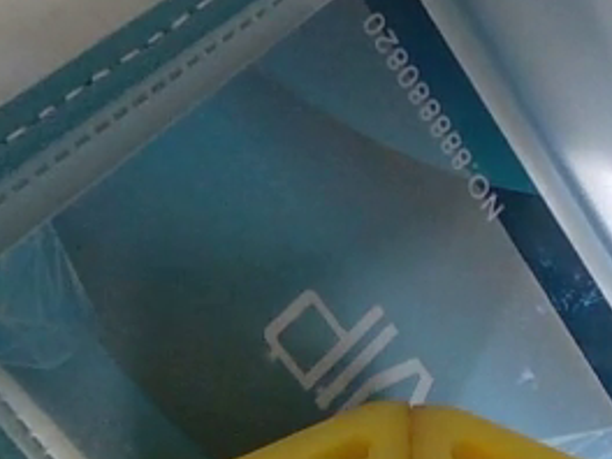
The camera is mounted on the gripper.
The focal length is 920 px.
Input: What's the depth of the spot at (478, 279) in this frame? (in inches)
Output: 4.0
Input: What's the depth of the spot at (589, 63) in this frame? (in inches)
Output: 4.2
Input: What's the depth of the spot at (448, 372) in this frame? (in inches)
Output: 4.0
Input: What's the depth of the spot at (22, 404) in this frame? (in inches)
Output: 3.4
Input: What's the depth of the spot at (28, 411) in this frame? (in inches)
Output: 3.4
